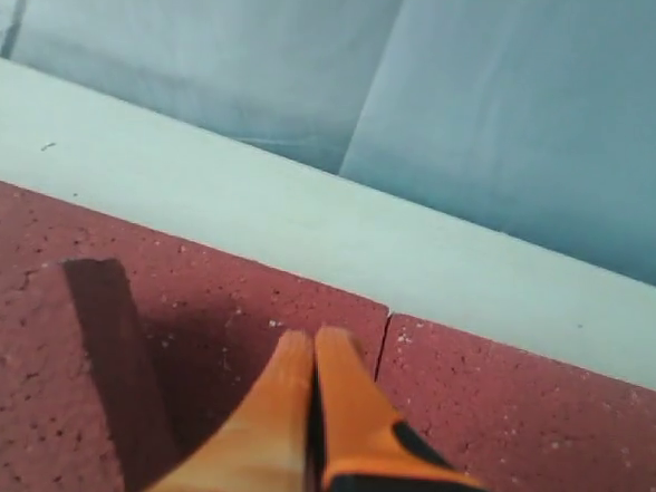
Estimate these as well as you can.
[request] How far from the camera would you say the point at (522, 415) is?
[reply] 9.0 inches
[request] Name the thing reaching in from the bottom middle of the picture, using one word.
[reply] Gripper
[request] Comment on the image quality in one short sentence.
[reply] The picture is somewhat soft and grainy, but the main surfaces are clear.
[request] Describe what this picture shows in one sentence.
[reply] An orange gripper points toward rough, reddish brick-like blocks, with a pale strip and smooth blue-grey panels beyond them.
[request] In this picture, how far from the camera is the spot at (276, 113)?
[reply] 12.0 inches
